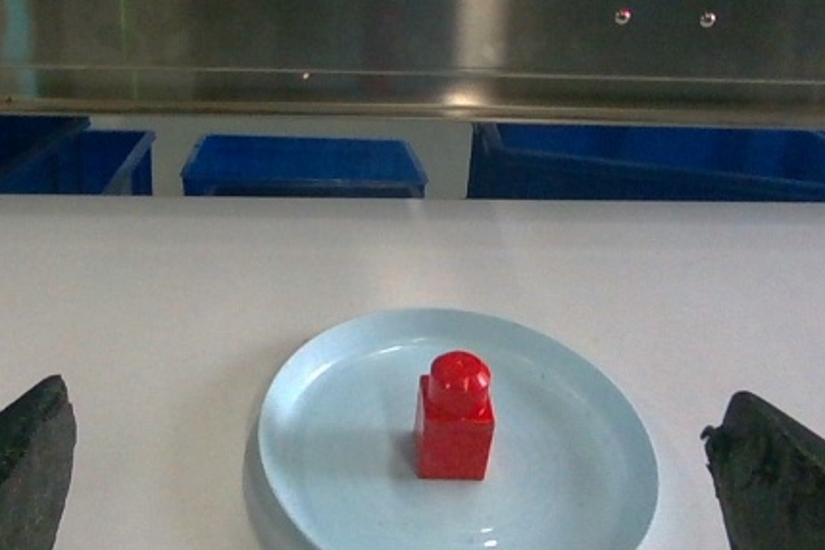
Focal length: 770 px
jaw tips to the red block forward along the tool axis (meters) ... 0.17
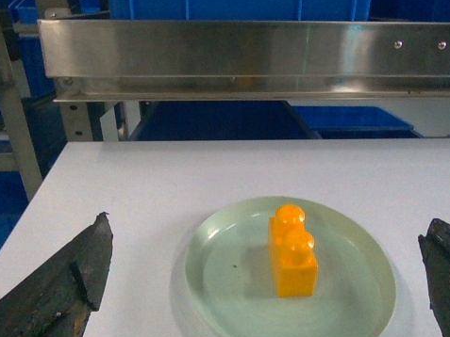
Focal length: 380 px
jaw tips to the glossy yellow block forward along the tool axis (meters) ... 0.14
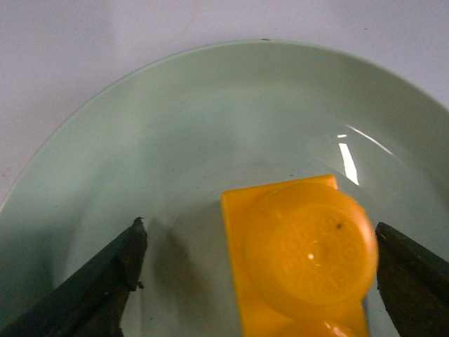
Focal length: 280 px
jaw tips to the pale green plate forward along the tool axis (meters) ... 0.03
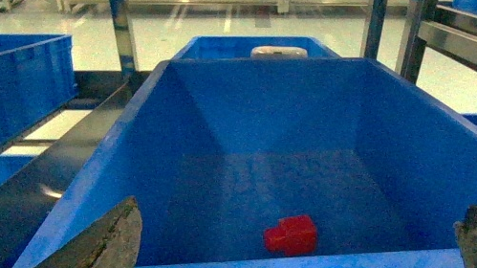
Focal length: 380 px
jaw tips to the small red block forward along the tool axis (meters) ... 0.23
